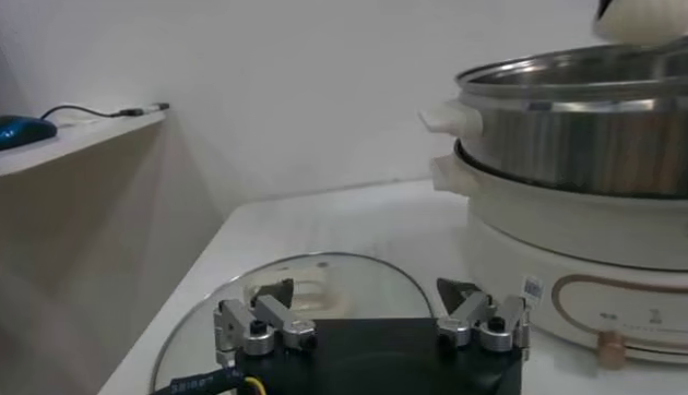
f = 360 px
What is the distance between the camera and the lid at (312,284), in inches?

I'd estimate 13.8 in.

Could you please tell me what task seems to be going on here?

Handling cookware with a gripper

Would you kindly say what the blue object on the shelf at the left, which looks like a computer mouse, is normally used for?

Controlling a computer pointer

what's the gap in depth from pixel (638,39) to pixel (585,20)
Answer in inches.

Looks like 10.8 in.

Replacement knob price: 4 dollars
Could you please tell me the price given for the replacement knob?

4 dollars

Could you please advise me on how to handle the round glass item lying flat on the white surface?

Hold it gently by its handle and avoid knocking the glass against anything hard.

